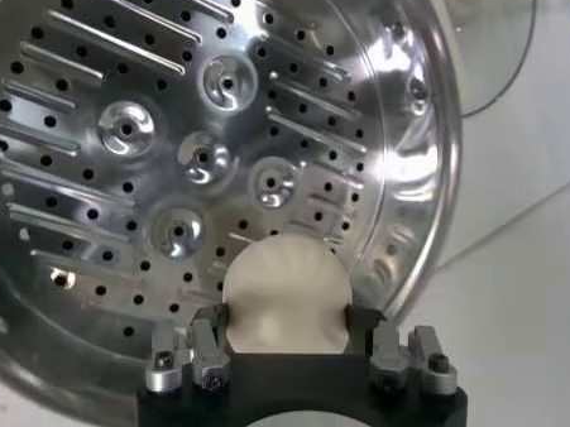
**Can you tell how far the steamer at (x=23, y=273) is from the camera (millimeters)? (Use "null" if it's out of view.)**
241

